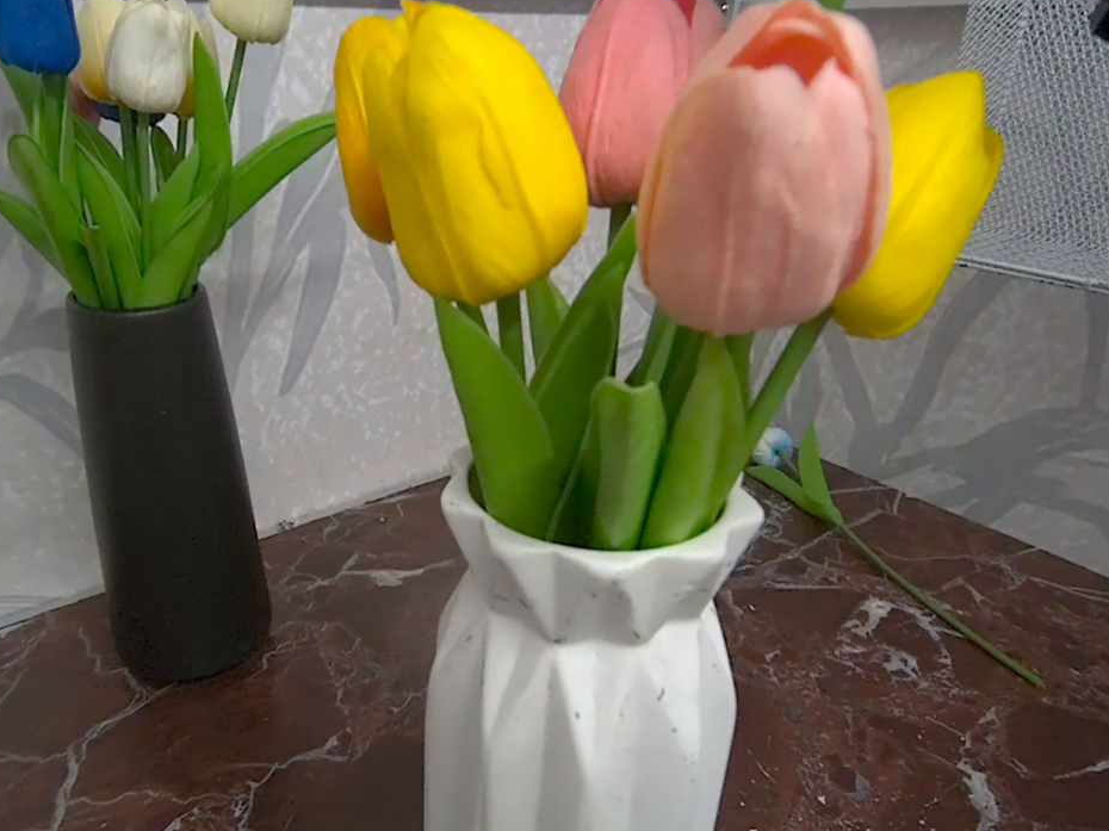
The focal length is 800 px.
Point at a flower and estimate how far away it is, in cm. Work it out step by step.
Pixel: (764, 186)
Opposite edges: (650, 165), (888, 165)
Size in the image = 888 − 650 = 238 px
Real size ≈ 3.2 cm
Distance = focal length × real size ÷ size in the image = 800 × 3.2 ÷ 238 = 10.8 cm
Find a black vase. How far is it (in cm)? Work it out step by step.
Pixel: (185, 578)
Opposite edges: (138, 310), (201, 678)
Size in the image = √((201 − 138)² + (678 − 310)²) = 373 px
Real size ≈ 20.5 cm
Distance = focal length × real size ÷ size in the image = 800 × 20.5 ÷ 373 = 44.0 cm
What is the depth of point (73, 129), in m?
0.370
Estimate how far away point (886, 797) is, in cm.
41.9
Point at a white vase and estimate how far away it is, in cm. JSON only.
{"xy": [582, 698], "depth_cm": 17.5}
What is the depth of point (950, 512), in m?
0.671
